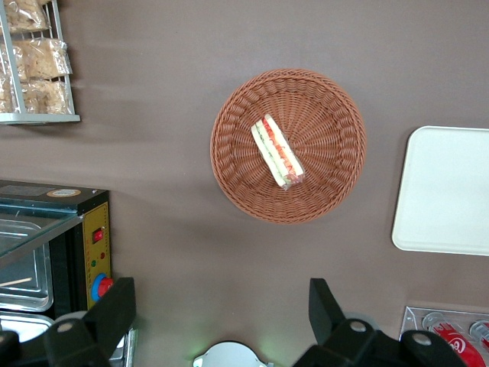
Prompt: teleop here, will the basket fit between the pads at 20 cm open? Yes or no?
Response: No.

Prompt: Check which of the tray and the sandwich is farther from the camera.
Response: The tray is the more distant one.

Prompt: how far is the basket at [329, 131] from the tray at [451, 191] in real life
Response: Estimated: 28.9 cm.

